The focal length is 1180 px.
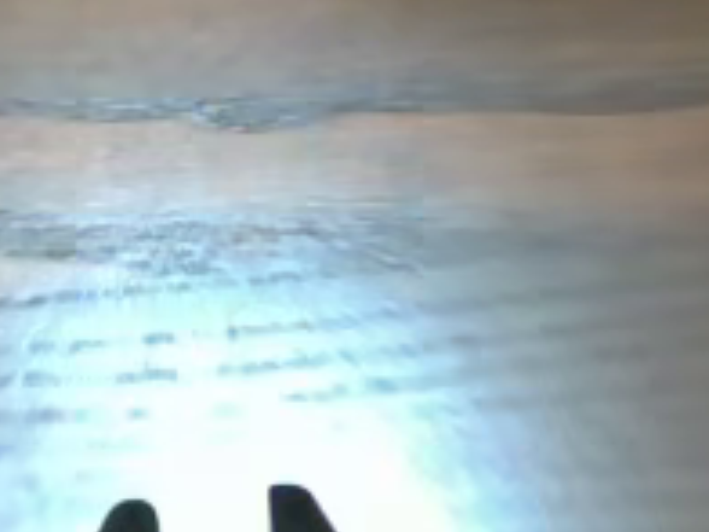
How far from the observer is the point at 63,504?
178mm

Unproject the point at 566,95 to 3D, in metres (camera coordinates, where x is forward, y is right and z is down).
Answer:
(0.154, 0.026, -0.022)

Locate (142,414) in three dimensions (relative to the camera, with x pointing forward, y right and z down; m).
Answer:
(0.172, -0.031, 0.022)

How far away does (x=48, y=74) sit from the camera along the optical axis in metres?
0.153

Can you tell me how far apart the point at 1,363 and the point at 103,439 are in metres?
0.019

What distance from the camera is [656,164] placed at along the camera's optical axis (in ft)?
0.516

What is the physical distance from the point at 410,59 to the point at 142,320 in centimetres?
5.3

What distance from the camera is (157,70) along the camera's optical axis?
0.153 m

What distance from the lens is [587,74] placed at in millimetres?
153

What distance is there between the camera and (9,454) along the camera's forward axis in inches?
6.88

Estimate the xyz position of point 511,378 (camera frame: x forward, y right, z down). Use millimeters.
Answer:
(169, 21, 15)

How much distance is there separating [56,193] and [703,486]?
99mm

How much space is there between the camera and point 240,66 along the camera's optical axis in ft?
0.500

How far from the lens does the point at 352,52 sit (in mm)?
152

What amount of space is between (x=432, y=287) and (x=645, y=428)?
0.117 feet

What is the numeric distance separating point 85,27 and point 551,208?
0.216 ft

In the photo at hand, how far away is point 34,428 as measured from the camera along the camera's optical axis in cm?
17.3

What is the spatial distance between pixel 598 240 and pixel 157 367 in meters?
0.063
